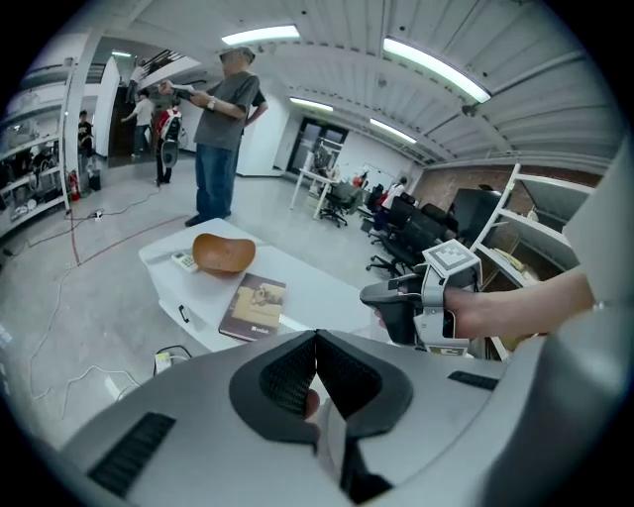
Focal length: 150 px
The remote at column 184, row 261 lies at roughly 46.2 centimeters from the camera.
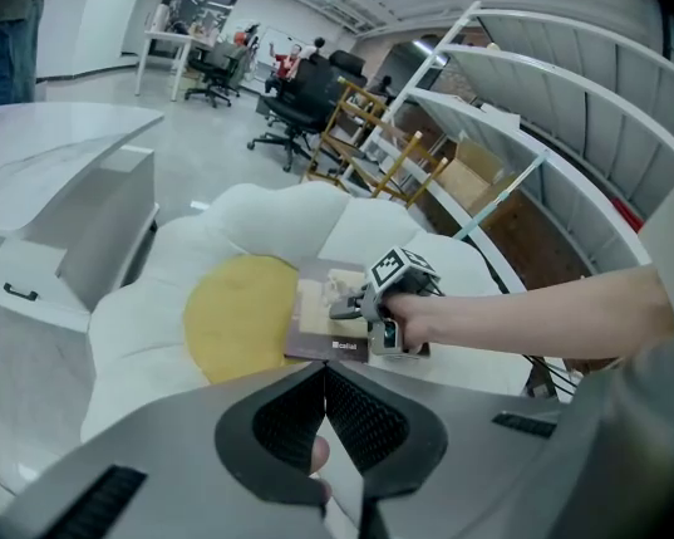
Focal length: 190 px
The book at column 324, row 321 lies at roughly 37.5 centimeters from the camera.
